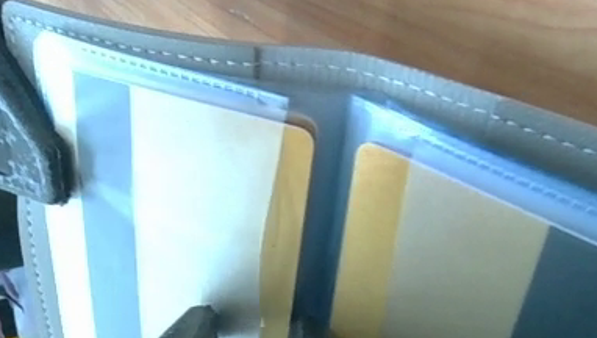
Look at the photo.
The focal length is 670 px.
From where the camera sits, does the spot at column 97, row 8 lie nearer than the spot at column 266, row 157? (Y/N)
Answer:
N
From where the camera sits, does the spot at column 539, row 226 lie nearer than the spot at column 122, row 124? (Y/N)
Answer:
Y
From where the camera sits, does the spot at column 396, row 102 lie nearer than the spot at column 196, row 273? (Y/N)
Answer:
Y
